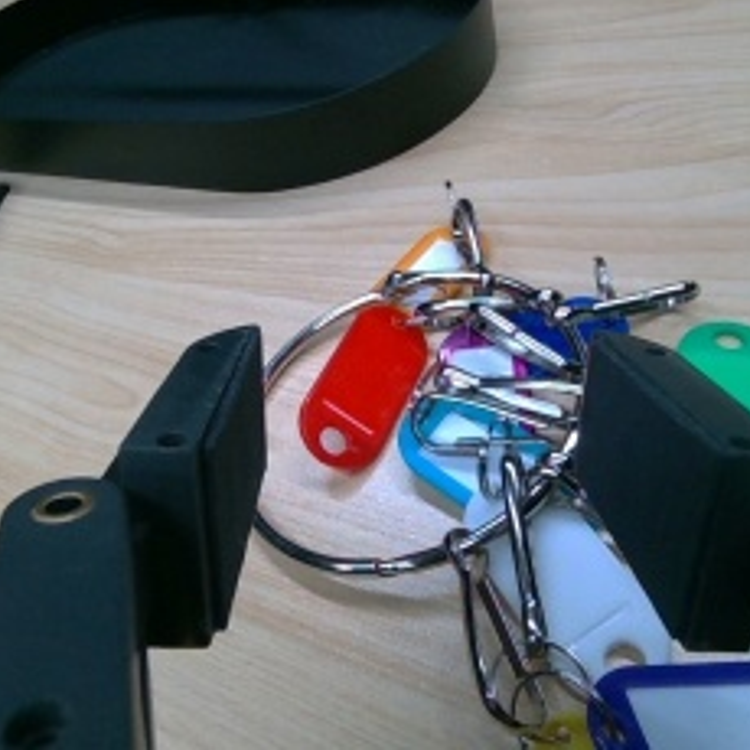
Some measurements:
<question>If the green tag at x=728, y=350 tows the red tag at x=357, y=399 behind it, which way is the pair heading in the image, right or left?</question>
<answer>Right</answer>
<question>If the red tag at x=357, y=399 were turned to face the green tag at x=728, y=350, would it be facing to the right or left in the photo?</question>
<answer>Right</answer>
